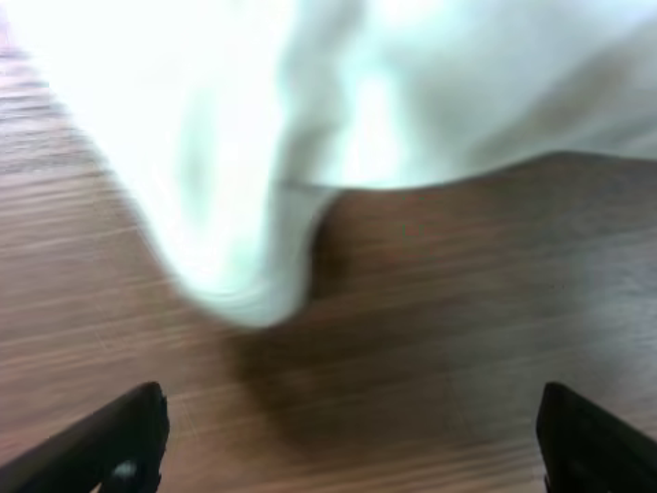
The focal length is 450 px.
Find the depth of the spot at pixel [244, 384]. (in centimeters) 12.7 cm
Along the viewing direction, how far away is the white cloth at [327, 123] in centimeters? 10.7 cm
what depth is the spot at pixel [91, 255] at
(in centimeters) 11.0 cm
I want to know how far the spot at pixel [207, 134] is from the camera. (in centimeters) 10.4 cm
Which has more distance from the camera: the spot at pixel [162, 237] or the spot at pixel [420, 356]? the spot at pixel [420, 356]
